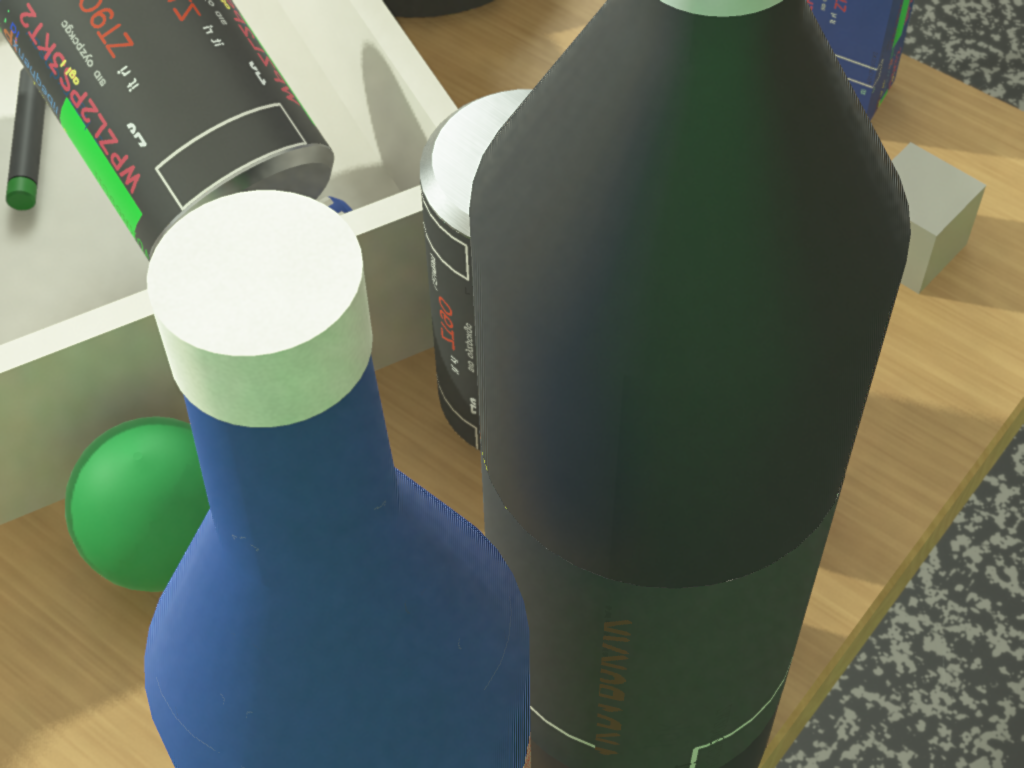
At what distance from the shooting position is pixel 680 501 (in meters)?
0.33

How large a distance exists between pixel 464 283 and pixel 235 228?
10.30 inches

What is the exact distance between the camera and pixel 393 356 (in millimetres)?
587

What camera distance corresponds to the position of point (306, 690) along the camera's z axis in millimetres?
278

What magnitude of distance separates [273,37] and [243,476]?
0.48 metres

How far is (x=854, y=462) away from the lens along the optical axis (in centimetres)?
56.2

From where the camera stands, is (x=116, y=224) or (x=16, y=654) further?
(x=116, y=224)

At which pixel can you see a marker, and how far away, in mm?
(25, 145), 637 mm

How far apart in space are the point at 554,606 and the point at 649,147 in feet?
0.47

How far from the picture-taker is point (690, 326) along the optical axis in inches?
11.45

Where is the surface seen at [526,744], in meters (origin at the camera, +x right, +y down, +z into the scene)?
(0.003, 0.076, 0.338)

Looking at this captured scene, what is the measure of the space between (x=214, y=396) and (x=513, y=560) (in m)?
0.17

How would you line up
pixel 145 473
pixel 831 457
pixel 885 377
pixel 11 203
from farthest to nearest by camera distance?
1. pixel 11 203
2. pixel 885 377
3. pixel 145 473
4. pixel 831 457

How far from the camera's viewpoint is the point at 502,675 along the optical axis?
0.998ft

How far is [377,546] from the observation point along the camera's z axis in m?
0.27

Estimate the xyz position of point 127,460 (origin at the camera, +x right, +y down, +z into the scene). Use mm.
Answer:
(-119, 24, 498)

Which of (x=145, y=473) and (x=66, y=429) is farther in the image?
(x=66, y=429)

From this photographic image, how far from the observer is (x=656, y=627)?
374 mm
